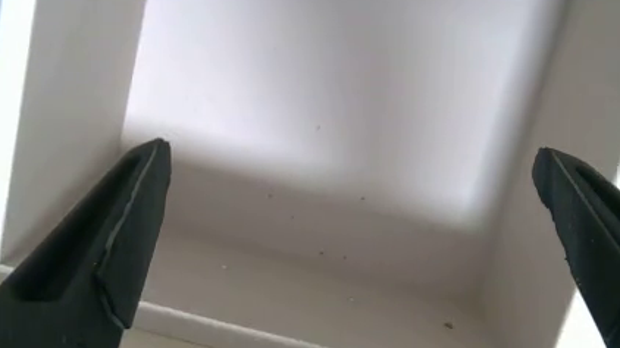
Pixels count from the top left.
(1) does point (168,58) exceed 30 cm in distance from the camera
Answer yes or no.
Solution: Yes.
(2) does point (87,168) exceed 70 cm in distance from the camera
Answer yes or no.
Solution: No.
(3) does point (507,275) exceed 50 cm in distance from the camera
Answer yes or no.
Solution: No.
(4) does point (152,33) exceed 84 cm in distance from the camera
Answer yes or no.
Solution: No.
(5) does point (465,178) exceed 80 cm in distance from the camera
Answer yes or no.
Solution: No.
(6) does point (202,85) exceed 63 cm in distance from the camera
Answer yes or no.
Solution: No.
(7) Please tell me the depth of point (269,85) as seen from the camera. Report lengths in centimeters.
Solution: Approximately 40.7 cm.
